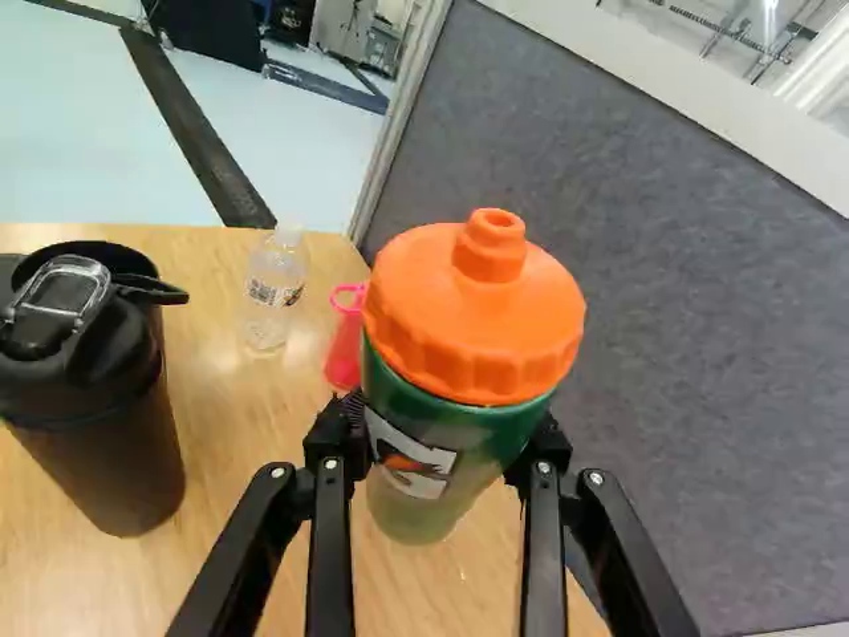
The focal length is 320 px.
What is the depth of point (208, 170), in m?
1.776
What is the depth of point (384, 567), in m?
0.346
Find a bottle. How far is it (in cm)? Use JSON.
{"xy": [275, 282], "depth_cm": 36.9}
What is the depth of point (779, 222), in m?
0.261
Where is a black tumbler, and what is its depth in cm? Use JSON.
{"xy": [84, 390], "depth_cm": 14.5}
